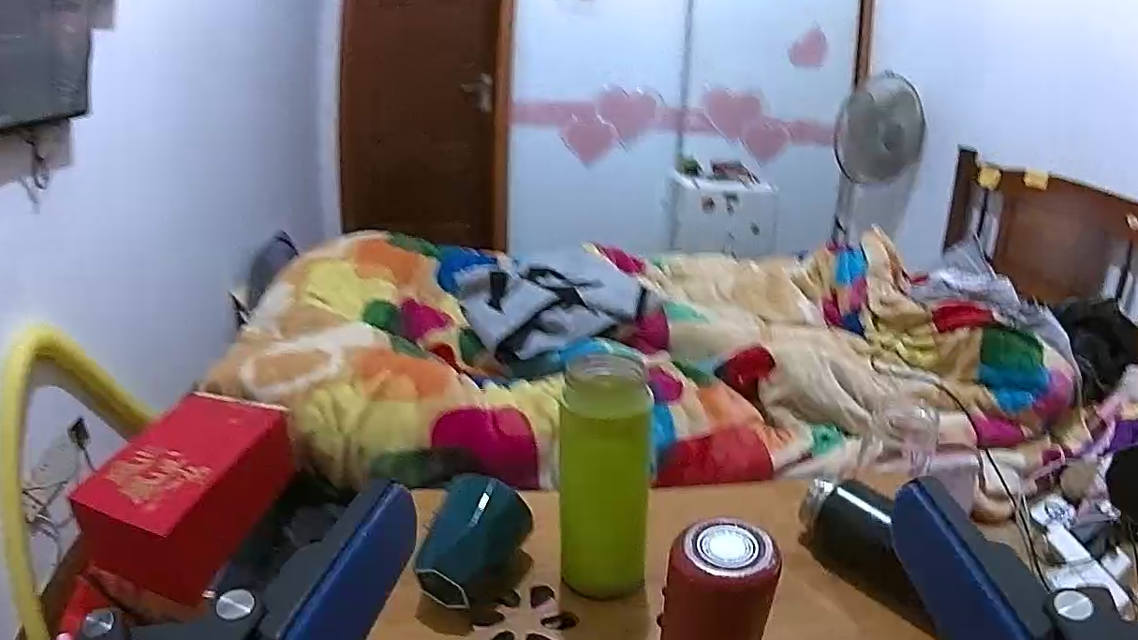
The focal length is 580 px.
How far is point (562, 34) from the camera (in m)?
2.097
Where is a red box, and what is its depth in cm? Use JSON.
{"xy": [183, 491], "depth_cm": 39.6}
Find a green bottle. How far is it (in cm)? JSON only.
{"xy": [603, 478], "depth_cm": 36.2}
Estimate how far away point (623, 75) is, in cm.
219.9
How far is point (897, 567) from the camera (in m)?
0.391
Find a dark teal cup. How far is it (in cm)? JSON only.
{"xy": [469, 539], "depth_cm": 36.8}
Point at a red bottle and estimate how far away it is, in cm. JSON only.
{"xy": [717, 613], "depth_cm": 27.2}
